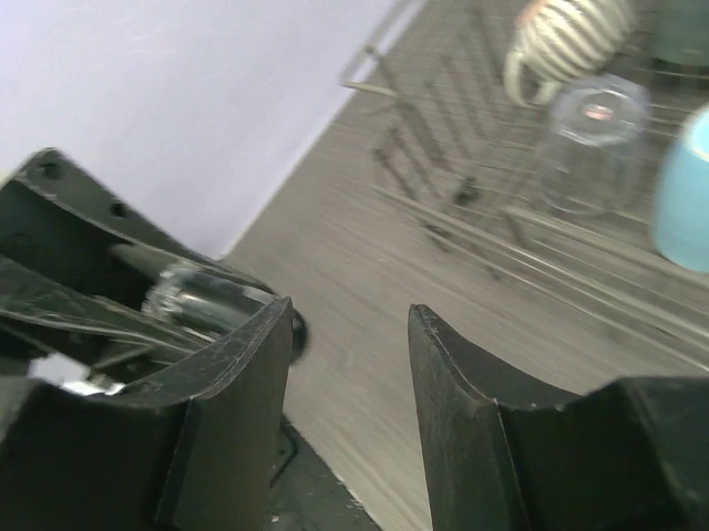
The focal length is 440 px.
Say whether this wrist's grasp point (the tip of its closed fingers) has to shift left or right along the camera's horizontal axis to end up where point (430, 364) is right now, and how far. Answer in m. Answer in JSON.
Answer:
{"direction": "right", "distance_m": 0.021}

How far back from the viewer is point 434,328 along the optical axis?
0.379ft

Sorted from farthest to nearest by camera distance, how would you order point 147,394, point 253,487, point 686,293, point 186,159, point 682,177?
point 186,159
point 686,293
point 682,177
point 253,487
point 147,394

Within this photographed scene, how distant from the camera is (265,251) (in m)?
0.653

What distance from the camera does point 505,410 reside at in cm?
5.6

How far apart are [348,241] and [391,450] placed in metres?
0.267

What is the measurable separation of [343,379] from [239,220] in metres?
0.408

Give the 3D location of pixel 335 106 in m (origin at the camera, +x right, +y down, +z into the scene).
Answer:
(-0.039, -0.293, 0.800)

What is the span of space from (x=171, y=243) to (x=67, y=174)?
0.180ft

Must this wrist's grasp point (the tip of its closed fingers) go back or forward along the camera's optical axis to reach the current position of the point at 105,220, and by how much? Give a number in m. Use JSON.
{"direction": "forward", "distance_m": 0.042}

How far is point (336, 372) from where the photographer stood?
0.491 metres

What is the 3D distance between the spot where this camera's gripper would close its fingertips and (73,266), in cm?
13.9

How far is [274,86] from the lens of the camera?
0.708m

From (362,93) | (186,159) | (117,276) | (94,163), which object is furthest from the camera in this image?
(362,93)

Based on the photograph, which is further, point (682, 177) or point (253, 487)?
point (682, 177)

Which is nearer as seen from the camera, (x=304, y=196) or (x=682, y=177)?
(x=682, y=177)

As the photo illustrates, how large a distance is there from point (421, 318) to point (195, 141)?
636 millimetres

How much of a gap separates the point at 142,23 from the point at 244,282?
1.796 ft

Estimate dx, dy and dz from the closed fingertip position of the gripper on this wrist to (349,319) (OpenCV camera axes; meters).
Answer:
(-0.005, 0.046, 0.366)

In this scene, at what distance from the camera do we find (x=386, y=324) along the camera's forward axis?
0.486 meters

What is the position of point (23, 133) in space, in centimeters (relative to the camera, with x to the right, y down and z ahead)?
(-41.1, -16.3, 53.1)

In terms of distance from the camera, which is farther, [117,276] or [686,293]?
[686,293]

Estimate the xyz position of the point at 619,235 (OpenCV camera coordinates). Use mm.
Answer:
(245, -28, 399)

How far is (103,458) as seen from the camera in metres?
0.046

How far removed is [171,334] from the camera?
0.568 ft

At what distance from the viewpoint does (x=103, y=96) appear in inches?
22.29

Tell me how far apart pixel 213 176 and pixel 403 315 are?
417 mm
